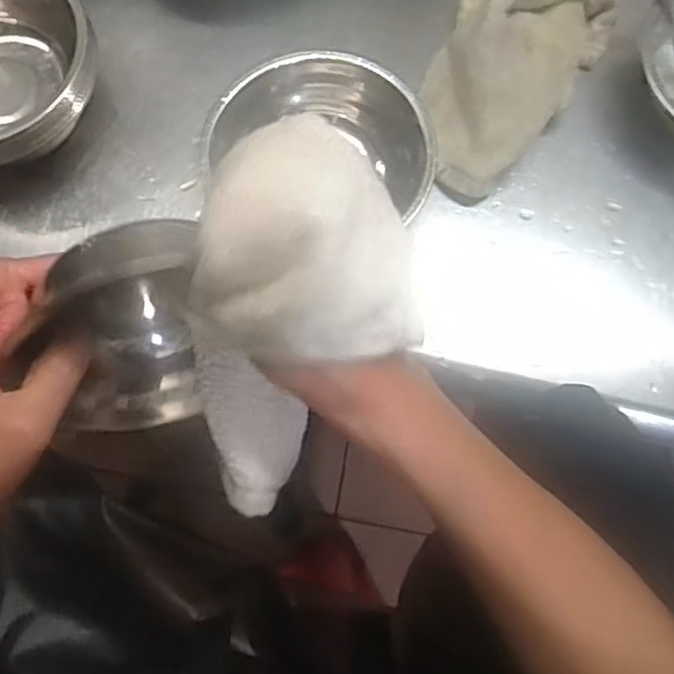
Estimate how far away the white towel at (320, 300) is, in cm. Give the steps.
Opposite edges: (226, 152), (270, 511)
Actual span ≈ 16.0 cm
Apparent span = √((270 − 226)² + (511 − 152)²) = 362 px
Focal length ≈ 680 px
Depth = focal length × actual span ÷ apparent span = 680 × 16.0 ÷ 362 = 30.1 cm
